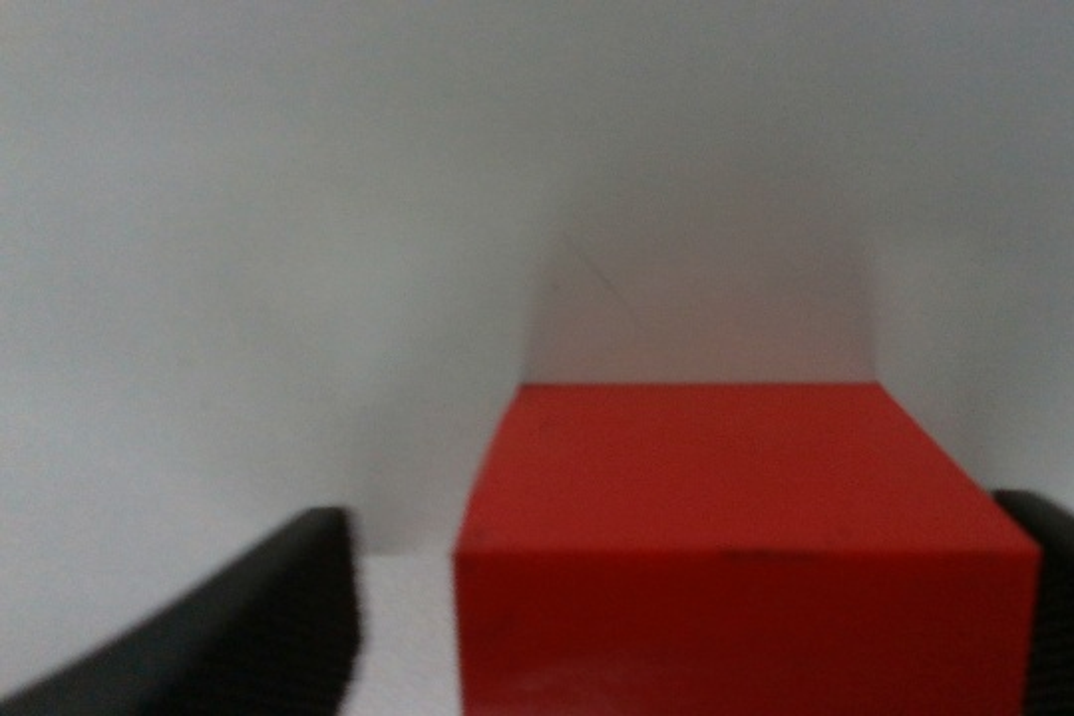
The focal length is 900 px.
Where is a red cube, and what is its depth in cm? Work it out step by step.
Location: (740, 555)
Endpoints: (456, 549), (1037, 549)
Apparent size = 1037 - 456 = 581 px
Physical size: about 5.3 cm
Depth = focal length * physical size / apparent size = 900 * 5.3 / 581 = 8.2 cm
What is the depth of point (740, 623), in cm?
8.1
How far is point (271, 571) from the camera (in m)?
0.094
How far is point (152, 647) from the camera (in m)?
0.081
